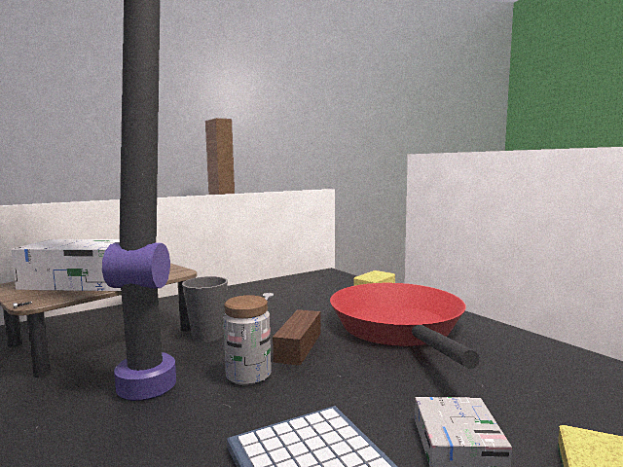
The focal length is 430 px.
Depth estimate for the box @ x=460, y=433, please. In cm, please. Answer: The depth is 42.4 centimetres.
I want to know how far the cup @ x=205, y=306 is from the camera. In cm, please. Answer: Its depth is about 70.5 centimetres.
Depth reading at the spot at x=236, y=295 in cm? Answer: It's roughly 98.1 centimetres from the lens.
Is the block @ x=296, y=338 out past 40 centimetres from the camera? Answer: yes
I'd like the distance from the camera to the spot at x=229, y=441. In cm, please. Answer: Roughly 44.2 centimetres.
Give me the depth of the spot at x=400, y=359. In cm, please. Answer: Looks like 65.0 centimetres.
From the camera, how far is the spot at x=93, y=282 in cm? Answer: Looks like 66.3 centimetres.
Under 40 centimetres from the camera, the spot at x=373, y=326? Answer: no
